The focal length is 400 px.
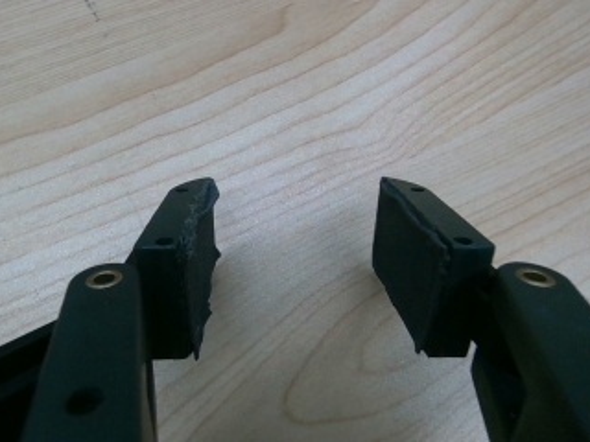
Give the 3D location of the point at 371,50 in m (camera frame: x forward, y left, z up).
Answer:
(0.156, -0.029, 0.066)

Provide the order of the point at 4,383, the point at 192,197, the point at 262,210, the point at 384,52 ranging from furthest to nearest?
the point at 384,52 > the point at 262,210 > the point at 192,197 > the point at 4,383

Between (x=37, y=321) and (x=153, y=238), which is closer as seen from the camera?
(x=153, y=238)

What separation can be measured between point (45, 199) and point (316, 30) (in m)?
0.117

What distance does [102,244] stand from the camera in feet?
0.367

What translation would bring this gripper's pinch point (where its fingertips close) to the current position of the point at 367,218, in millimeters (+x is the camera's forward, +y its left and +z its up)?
(10, -19, 3)

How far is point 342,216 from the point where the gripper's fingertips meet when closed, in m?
0.015

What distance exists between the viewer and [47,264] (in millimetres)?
108

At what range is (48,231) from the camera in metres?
0.113

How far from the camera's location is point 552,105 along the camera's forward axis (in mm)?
148

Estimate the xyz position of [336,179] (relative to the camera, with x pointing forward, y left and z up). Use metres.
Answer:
(0.127, -0.013, 0.013)

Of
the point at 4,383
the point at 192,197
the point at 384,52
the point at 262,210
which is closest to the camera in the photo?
the point at 4,383

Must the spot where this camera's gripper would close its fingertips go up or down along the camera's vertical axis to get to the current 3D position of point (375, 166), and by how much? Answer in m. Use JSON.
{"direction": "up", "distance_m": 0.020}

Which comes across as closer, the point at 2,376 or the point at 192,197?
the point at 2,376

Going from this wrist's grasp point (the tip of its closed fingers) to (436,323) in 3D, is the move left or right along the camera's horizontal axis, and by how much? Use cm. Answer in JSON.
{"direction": "right", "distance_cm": 2.5}

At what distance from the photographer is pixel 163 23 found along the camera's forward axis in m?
0.156

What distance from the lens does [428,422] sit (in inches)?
3.83

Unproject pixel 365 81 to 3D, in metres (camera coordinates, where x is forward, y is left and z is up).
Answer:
(0.148, -0.026, 0.051)

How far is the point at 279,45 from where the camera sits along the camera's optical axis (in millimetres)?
154

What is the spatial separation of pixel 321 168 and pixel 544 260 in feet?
0.230

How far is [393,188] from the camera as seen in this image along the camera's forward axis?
98mm

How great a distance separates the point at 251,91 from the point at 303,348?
9.1cm

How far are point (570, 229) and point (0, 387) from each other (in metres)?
0.147

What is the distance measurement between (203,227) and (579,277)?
0.106m

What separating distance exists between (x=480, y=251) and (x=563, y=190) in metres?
0.079

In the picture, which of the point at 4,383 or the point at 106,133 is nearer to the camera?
the point at 4,383

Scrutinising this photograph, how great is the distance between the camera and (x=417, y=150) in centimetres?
13.5
